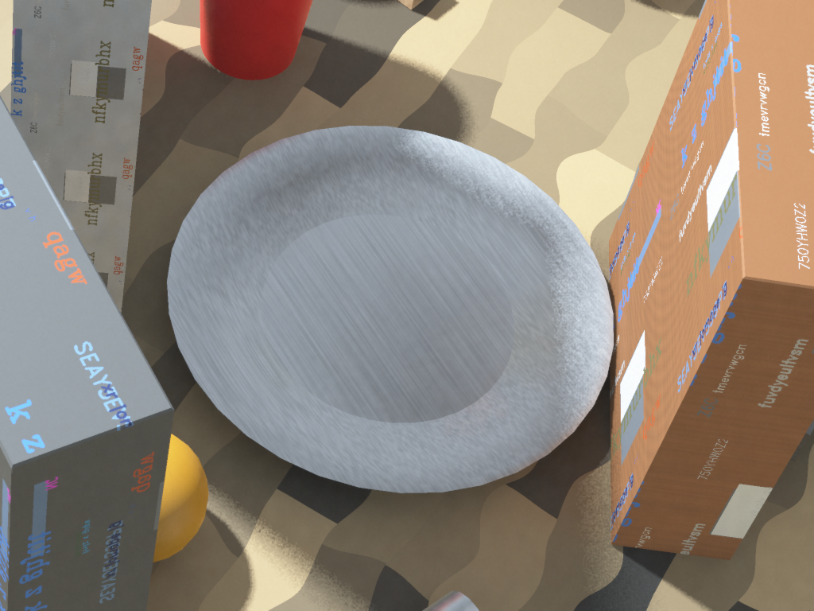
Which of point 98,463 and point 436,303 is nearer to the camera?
point 98,463

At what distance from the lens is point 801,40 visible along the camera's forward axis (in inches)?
34.79

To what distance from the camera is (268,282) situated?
1019 millimetres

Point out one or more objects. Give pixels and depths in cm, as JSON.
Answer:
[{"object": "plate", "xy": [390, 309], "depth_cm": 102.2}]

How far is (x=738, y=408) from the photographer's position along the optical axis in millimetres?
872

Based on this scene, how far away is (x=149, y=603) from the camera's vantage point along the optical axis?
0.91 metres

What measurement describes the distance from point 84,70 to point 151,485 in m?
0.24

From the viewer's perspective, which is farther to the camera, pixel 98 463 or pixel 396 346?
pixel 396 346

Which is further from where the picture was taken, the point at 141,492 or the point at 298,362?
the point at 298,362

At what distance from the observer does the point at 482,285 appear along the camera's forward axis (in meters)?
1.04

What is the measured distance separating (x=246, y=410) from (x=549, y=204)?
204 mm

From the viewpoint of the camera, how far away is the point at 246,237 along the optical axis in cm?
102.5

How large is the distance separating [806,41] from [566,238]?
0.20 m

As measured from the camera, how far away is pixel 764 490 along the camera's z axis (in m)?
0.92

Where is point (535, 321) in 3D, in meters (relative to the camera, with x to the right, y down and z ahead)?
(0.063, 0.008, 1.028)

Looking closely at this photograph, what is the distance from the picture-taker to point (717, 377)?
855mm

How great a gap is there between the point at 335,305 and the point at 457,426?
89mm

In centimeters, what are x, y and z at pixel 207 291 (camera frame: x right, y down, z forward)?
(-9.6, -0.7, 99.8)
